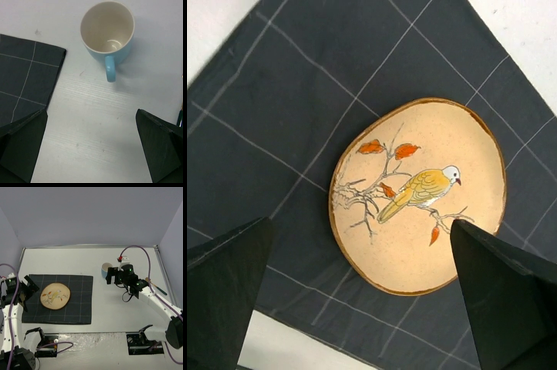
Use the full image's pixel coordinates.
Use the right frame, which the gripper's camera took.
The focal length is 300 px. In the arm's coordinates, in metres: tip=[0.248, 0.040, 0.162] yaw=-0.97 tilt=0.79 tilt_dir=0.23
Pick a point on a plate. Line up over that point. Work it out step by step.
Plate: pixel (418, 195)
Where the gripper would land: (314, 185)
Error right in the picture: about 0.108 m
Error up in the picture: about -0.014 m
Picture right, in the arm's axes = (cos(yaw), sin(yaw)) = (cos(-0.97), sin(-0.97)) = (0.565, -0.825)
Picture up, in the arm's axes = (-sin(yaw), cos(yaw)) = (0.825, 0.565)
Move = error right * picture right + error up * picture up = 0.108 * (0.565, -0.825) + (-0.014) * (0.825, 0.565) = (0.049, -0.097) m
Goal = tip + move = (0.248, 0.040) + (0.049, -0.097) = (0.297, -0.057) m
Length of the move = sqrt(0.049^2 + (-0.097)^2) = 0.109 m
Already lined up (within 0.02 m)? 0.109 >= 0.02, so no
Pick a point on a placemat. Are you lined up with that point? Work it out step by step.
Placemat: pixel (244, 139)
Where the gripper would land: (314, 185)
Error right in the picture: about -0.057 m
Error up in the picture: about 0.042 m
Picture right, in the arm's axes = (cos(yaw), sin(yaw)) = (cos(-0.97), sin(-0.97)) = (0.565, -0.825)
Picture up, in the arm's axes = (-sin(yaw), cos(yaw)) = (0.825, 0.565)
Move = error right * picture right + error up * picture up = -0.057 * (0.565, -0.825) + 0.042 * (0.825, 0.565) = (0.002, 0.071) m
Goal = tip + move = (0.248, 0.040) + (0.002, 0.071) = (0.250, 0.111) m
Length of the move = sqrt(0.002^2 + 0.071^2) = 0.071 m
Lined up (within 0.02 m)? 0.071 >= 0.02, so no
